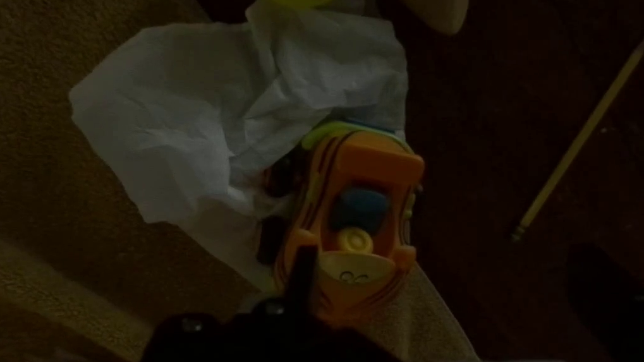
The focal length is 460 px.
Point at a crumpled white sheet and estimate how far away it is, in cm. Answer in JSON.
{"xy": [205, 114], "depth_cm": 24.4}
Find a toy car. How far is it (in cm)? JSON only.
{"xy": [359, 209], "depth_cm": 24.8}
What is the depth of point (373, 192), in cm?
24.5
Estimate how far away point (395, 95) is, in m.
0.28
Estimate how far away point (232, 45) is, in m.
0.25
